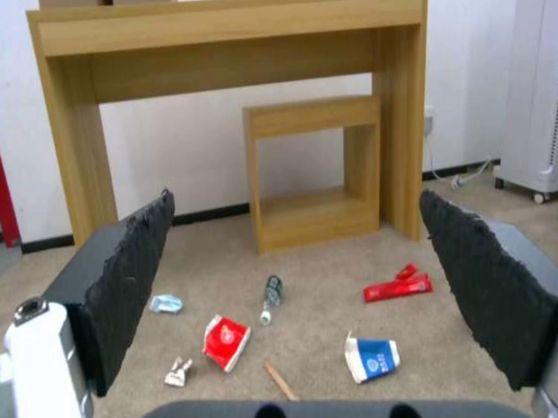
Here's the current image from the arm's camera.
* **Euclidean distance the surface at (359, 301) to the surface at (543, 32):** 1.36 metres
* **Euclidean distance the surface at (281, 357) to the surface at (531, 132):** 1.56 metres
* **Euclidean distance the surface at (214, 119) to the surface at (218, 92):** 0.11 metres
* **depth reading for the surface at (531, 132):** 1.51 metres
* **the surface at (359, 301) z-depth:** 0.99 metres
